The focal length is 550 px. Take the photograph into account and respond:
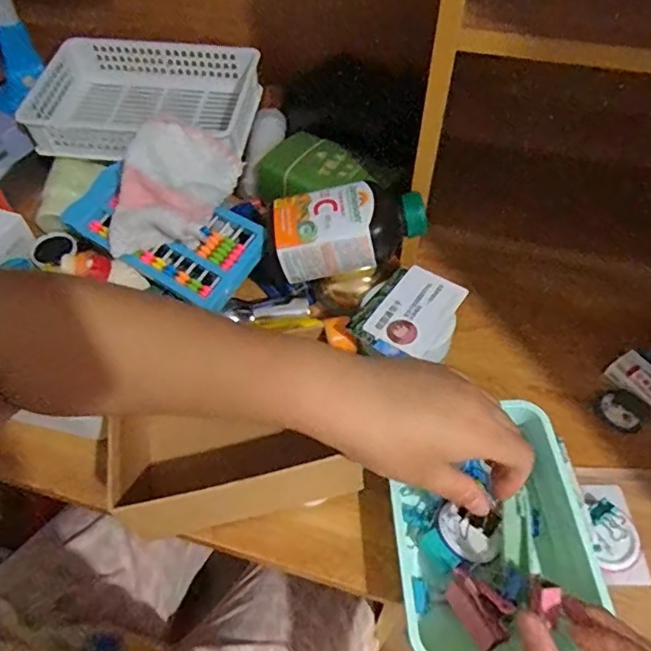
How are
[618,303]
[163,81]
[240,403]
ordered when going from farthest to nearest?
[163,81]
[618,303]
[240,403]

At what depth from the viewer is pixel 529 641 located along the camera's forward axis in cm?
30.2

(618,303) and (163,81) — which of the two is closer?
(618,303)

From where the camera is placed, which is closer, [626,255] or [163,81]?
[626,255]

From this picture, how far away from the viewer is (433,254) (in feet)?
1.92

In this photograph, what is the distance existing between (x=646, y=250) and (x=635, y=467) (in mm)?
221

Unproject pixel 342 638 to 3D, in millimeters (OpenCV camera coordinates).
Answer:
(16, 312, 572)

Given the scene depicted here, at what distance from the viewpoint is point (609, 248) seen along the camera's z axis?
0.57 meters

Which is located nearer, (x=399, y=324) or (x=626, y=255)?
(x=399, y=324)

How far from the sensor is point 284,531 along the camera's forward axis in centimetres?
42.1

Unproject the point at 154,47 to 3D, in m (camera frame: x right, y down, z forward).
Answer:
(-0.194, -0.316, 0.611)

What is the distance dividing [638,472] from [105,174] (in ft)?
1.82

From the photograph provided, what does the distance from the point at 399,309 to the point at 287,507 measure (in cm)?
17.9

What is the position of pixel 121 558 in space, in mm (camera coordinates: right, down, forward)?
(-218, 248, 602)

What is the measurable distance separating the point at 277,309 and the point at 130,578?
341 mm

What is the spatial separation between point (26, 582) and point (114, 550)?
8.4 cm

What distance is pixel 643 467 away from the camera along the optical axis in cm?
45.2

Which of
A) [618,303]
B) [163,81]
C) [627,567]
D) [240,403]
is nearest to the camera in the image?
[240,403]

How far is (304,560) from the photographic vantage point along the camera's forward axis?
0.42 m

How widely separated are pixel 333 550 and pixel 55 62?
57.6 centimetres

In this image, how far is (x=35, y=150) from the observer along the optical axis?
590mm

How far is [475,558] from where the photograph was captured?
39.8 centimetres

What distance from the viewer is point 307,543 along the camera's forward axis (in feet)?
1.38
